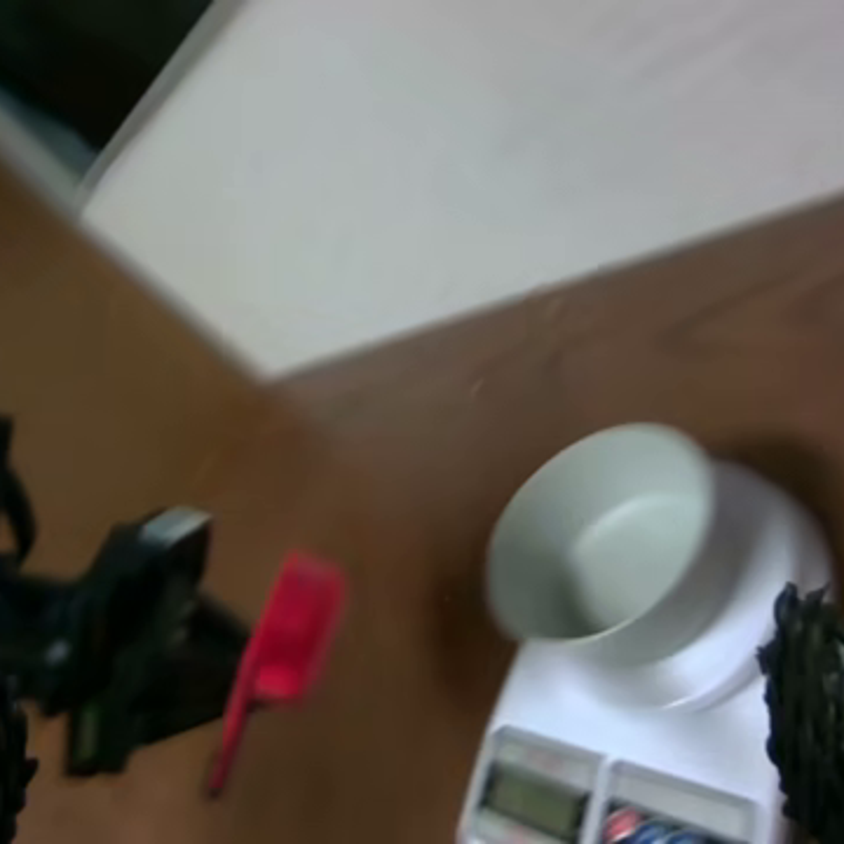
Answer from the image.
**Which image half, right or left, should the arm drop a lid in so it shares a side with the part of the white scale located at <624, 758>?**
right

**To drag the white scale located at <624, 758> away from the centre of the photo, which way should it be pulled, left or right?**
right

